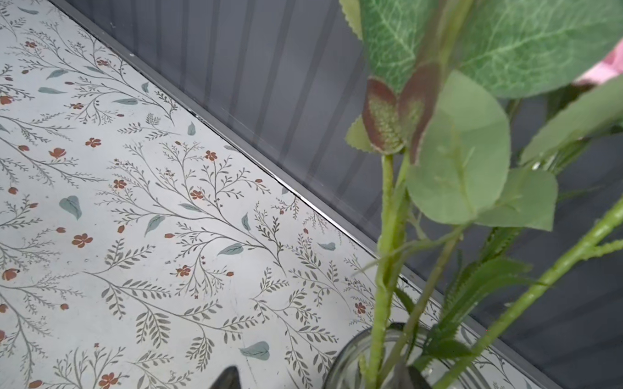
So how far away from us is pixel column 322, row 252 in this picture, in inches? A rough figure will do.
17 in
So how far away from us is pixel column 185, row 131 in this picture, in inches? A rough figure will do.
19 in
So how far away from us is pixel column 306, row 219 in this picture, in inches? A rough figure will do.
18 in
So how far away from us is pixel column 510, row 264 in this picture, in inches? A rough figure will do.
5 in
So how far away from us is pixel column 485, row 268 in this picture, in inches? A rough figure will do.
5 in
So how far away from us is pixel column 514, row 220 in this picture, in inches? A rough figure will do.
4 in
